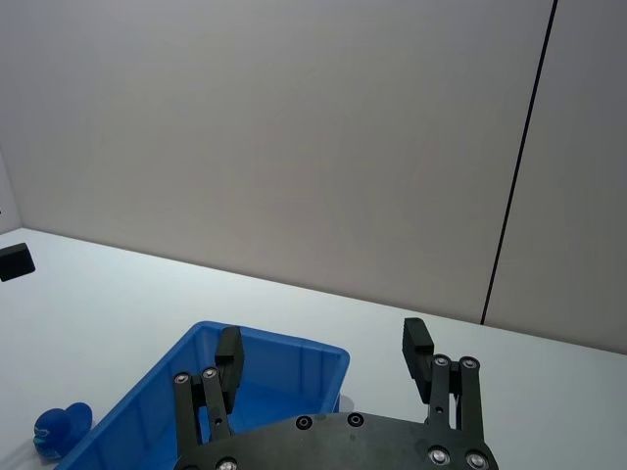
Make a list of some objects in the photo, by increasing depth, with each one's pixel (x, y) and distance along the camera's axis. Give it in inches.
1. blue rubber duck: [57, 431], 13.8 in
2. blue plastic bin: [283, 377], 16.7 in

